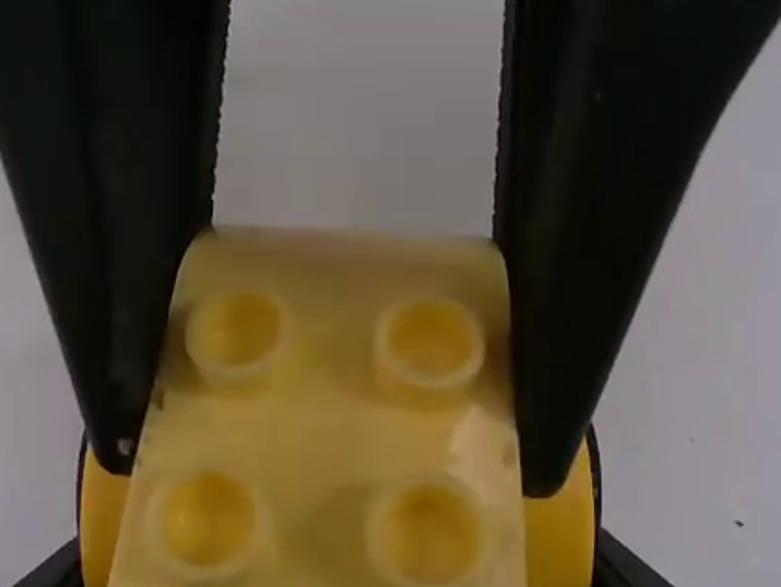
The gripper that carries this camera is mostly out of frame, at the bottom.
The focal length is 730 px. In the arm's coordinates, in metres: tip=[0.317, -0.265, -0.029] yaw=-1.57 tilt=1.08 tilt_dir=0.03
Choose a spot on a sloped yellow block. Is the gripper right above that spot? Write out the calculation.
Sloped yellow block: at (326, 489)
Going straight down, the gripper lands at: (336, 572)
Gap right in the picture: about 0.001 m
Gap up in the picture: about -0.004 m
Picture right, in the arm's axes = (cos(yaw), sin(yaw)) = (cos(-1.57), sin(-1.57)) = (0.001, -1.000)
Picture up, in the arm's axes = (-sin(yaw), cos(yaw)) = (1.000, 0.001)
Move = gap right * picture right + gap up * picture up = 0.001 * (0.001, -1.000) + (-0.004) * (1.000, 0.001) = (-0.004, -0.001) m
Target = tip + move = (0.317, -0.265) + (-0.004, -0.001) = (0.313, -0.266) m
Length of the move = sqrt((-0.004)^2 + (-0.001)^2) = 0.004 m
Lined up (within 0.02 m)? 0.004 < 0.02, so yes
